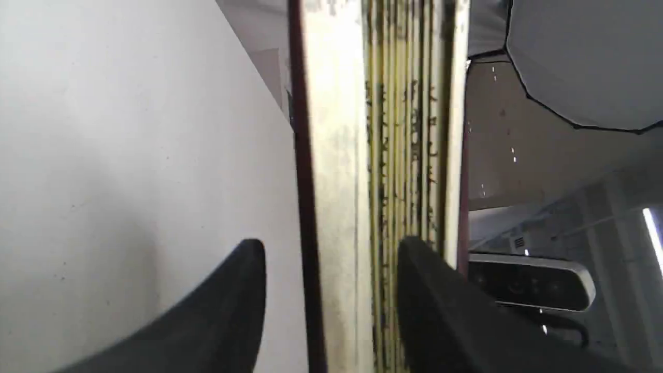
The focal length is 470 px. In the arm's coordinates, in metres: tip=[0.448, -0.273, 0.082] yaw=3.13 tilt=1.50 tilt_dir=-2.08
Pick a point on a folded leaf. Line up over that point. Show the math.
Folded leaf: at (336, 156)
Going straight down, the gripper lands at: (332, 272)
Error right in the image ≈ -0.028 m
Error up in the image ≈ 0.015 m
Image right, in the arm's axes = (cos(yaw), sin(yaw)) = (cos(3.13), sin(3.13)) = (-1.000, 0.012)
Image up, in the arm's axes = (-sin(yaw), cos(yaw)) = (-0.012, -1.000)
Move = error right × image right + error up × image up = -0.028 × (-1.000, 0.012) + 0.015 × (-0.012, -1.000) = (0.028, -0.015) m
New position = tip + move = (0.448, -0.273) + (0.028, -0.015) = (0.476, -0.288) m
Distance to move = √(0.028² + (-0.015)²) = 0.032 m
Lined up to begin with (within 0.02 m)? 0.032 ≥ 0.02, so no
